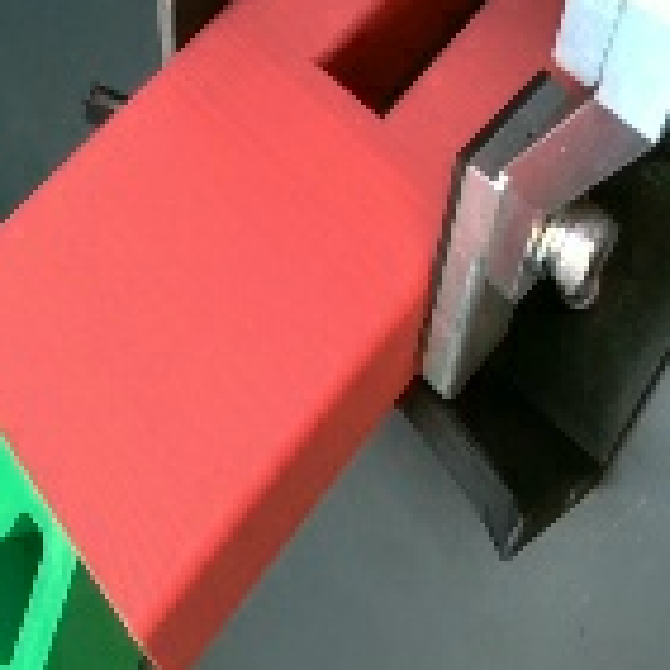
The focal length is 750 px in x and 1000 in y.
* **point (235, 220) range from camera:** 13.6 cm
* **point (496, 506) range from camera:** 12.7 cm
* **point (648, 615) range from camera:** 18.2 cm
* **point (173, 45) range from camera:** 16.0 cm
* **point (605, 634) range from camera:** 18.6 cm
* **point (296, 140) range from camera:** 14.5 cm
